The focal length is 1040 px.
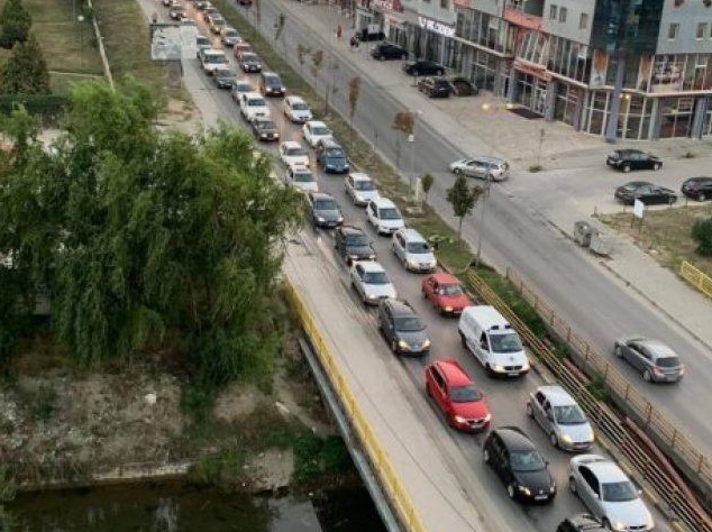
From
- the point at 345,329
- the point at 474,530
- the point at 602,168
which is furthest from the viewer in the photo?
the point at 602,168

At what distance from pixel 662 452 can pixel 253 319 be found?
46.2ft

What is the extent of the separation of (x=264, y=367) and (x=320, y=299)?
694 cm

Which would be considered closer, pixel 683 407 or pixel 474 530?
pixel 474 530

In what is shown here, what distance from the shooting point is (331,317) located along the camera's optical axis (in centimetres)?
3957

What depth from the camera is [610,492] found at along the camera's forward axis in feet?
91.3

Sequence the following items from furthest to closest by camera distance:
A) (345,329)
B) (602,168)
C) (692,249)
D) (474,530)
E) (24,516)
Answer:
(602,168)
(692,249)
(345,329)
(24,516)
(474,530)

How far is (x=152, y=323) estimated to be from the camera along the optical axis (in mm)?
33358

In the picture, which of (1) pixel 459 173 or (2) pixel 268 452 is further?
(1) pixel 459 173

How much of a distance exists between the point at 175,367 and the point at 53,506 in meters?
6.49

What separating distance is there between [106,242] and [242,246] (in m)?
4.41

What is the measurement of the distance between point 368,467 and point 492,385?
7.36m

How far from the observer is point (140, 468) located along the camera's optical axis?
33.7 meters

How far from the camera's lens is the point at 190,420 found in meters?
35.0

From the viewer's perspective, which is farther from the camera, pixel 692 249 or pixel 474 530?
pixel 692 249

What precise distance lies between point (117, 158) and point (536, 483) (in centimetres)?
1618

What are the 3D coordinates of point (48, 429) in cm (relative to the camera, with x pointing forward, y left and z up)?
(3404, 998, -532)

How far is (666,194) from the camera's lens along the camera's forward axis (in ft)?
189

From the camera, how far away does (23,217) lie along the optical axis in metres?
33.2

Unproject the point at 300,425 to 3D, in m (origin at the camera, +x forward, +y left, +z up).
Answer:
(35.34, 1.89, -5.46)

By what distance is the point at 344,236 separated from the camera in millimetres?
45363

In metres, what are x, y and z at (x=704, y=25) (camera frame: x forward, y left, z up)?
(68.50, -23.27, 16.08)

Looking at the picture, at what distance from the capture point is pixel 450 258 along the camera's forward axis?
47499 mm
